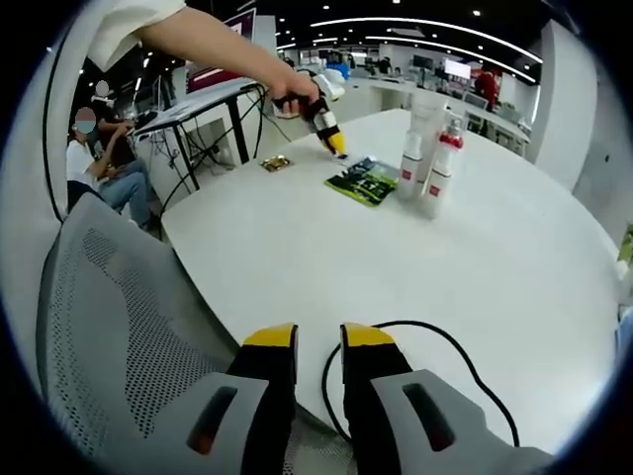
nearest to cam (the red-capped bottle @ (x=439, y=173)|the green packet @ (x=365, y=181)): The red-capped bottle
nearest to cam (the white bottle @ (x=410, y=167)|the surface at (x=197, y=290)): The surface at (x=197, y=290)
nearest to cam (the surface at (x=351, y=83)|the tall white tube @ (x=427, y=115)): The tall white tube @ (x=427, y=115)
